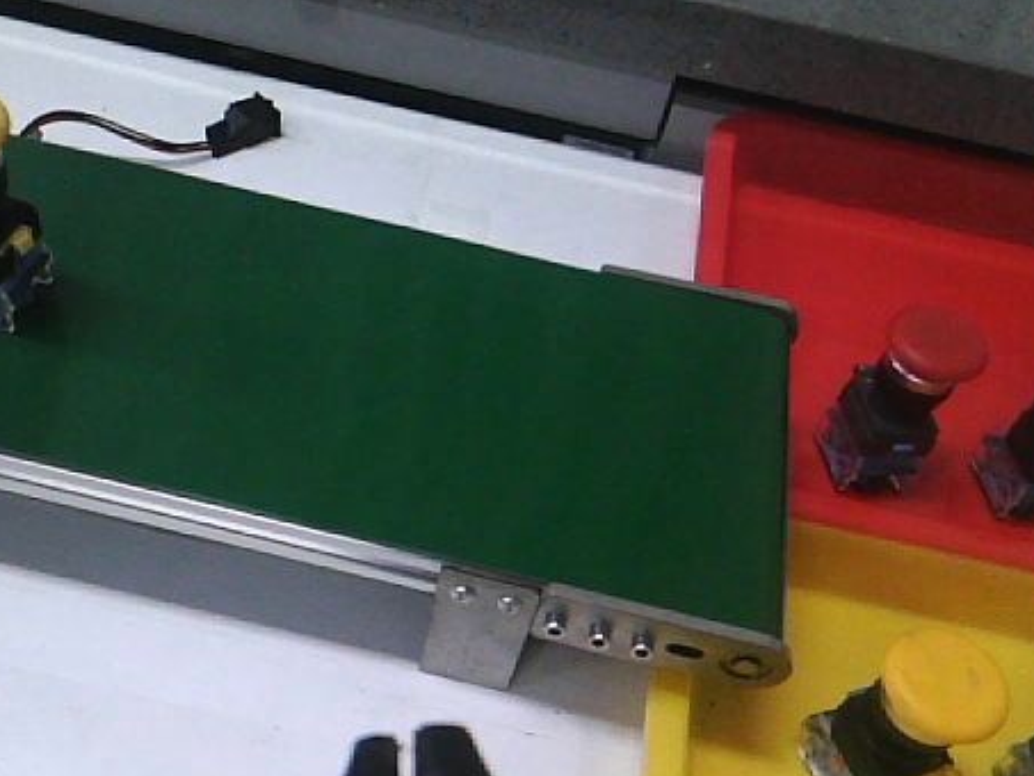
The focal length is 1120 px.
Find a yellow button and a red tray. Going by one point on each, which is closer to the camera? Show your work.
Yellow button: at (946, 692), depth ≈ 33.5 cm
Red tray: at (854, 224), depth ≈ 57.6 cm
Comparison: 33.5 < 57.6
Answer: yellow button
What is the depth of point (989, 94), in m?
0.515
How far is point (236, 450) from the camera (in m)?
0.371
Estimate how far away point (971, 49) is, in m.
0.508
